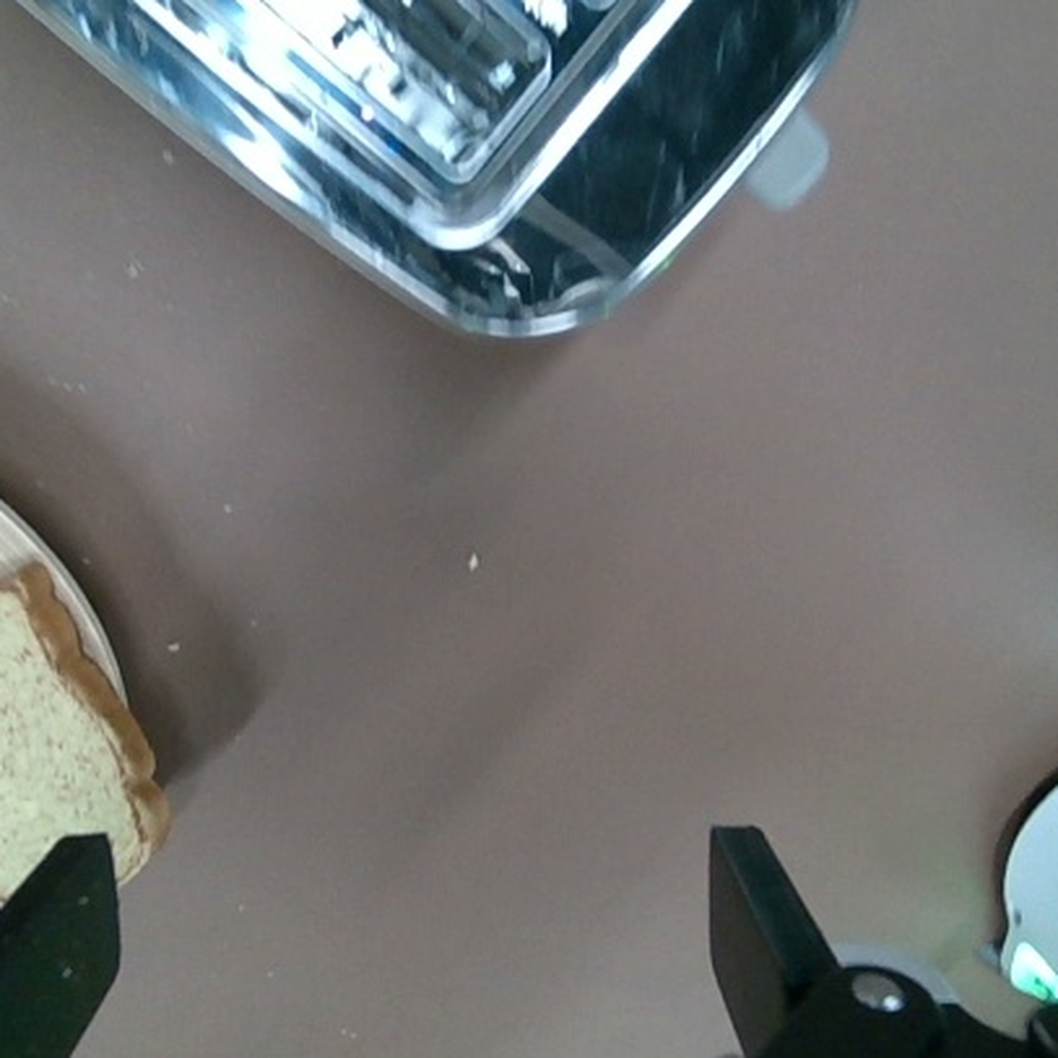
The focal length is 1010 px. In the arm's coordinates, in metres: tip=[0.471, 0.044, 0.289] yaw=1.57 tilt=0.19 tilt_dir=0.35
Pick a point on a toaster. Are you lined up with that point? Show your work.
Toaster: pixel (425, 37)
Going straight down, the gripper lands at: (402, 425)
Gap right in the picture ~ 0.011 m
Gap up in the picture ~ 0.145 m
Picture right, in the arm's axes = (cos(yaw), sin(yaw)) = (cos(1.57), sin(1.57)) = (0.001, 1.000)
Picture up, in the arm's axes = (-sin(yaw), cos(yaw)) = (-1.000, 0.001)
Move = gap right * picture right + gap up * picture up = 0.011 * (0.001, 1.000) + 0.145 * (-1.000, 0.001) = (-0.145, 0.011) m
New position = tip + move = (0.471, 0.044) + (-0.145, 0.011) = (0.326, 0.055) m
Length of the move = sqrt((-0.145)**2 + 0.011**2) = 0.145 m
Lined up (within 0.02 m)? 0.145 >= 0.02, so no
